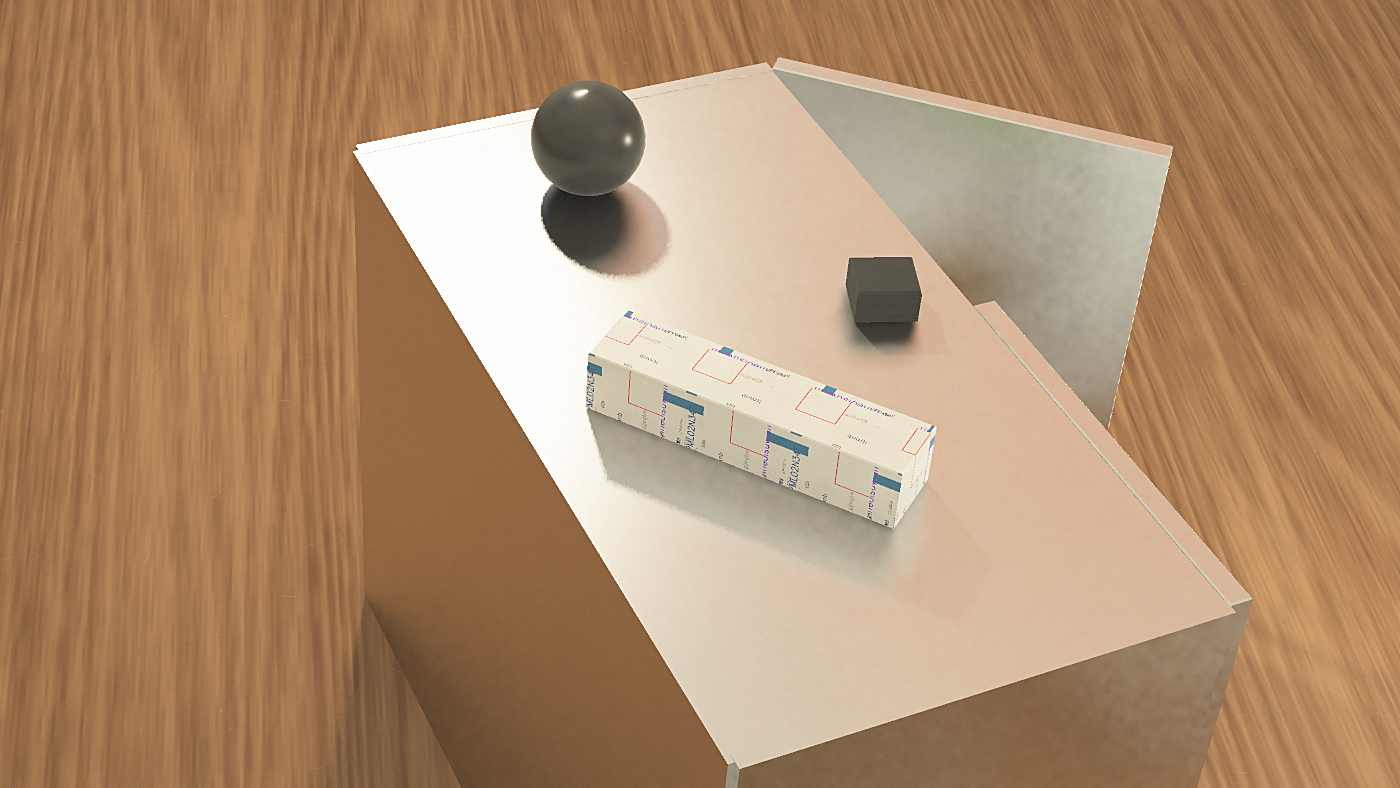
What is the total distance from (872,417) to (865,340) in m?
0.115

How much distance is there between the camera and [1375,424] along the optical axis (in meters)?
1.938

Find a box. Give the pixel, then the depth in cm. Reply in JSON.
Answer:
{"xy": [760, 418], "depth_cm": 126.5}

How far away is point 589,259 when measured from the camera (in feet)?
4.652

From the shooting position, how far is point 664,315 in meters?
1.384

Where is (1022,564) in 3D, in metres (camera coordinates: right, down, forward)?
(0.161, 0.085, 1.251)

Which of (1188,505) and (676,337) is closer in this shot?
(676,337)

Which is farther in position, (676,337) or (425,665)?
(425,665)

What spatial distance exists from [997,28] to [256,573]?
96.7cm

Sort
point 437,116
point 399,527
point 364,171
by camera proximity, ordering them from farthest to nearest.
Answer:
point 437,116
point 399,527
point 364,171

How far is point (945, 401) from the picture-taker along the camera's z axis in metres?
1.344

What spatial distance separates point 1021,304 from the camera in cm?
163.8

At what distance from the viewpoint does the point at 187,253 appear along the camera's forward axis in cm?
200.1

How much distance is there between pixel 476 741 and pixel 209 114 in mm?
814

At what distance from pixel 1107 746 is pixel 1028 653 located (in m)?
0.090

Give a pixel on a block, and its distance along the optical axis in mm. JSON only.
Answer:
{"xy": [883, 289], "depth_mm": 1379}

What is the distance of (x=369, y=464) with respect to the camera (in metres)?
1.623

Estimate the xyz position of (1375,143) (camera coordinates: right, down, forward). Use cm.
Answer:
(60.4, -22.4, 223.9)

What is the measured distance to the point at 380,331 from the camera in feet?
4.989
